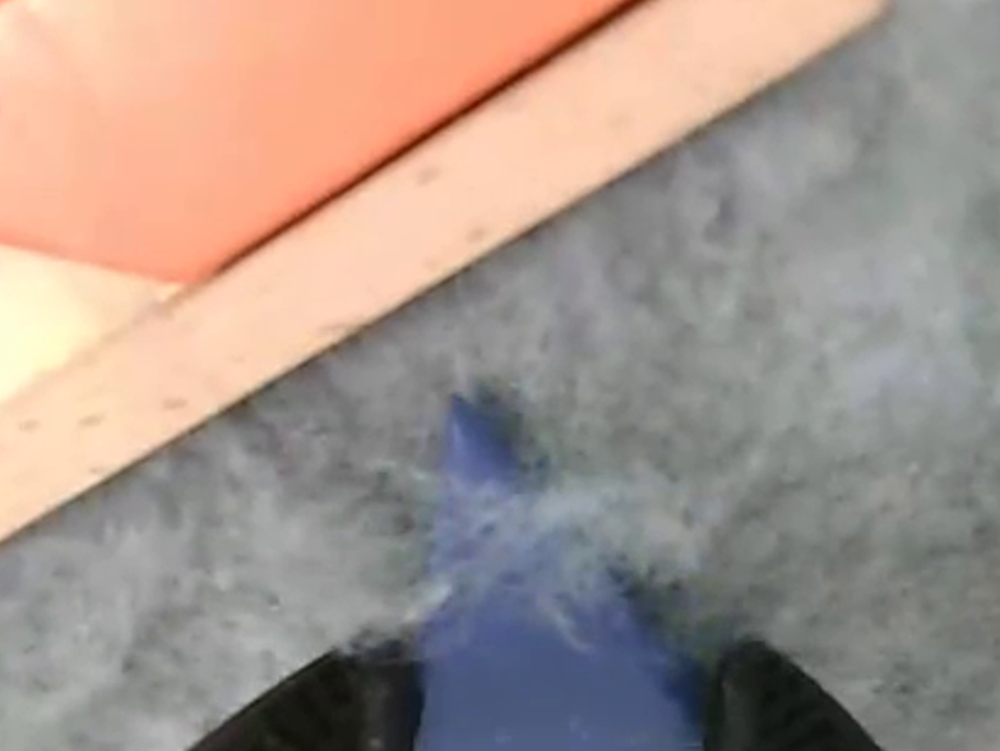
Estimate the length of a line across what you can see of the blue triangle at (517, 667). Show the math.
True span: about 3.2 cm
Edge pixels: (416, 652), (699, 695)
Span in pixels = sqrt((699 - 416)^2 + (695 - 652)^2) = 286 px
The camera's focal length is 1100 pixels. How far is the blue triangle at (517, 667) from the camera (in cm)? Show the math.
Distance from the camera = focal length * true span / span in pixels = 1100 * 3.2 / 286 = 12.3 cm
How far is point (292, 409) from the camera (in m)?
0.109
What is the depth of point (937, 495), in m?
0.110
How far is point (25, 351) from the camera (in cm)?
10.6
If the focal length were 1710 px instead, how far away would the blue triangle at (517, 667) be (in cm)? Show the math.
Distance from the camera = focal length * true span / span in pixels = 1710 * 3.2 / 286 = 19.1 cm
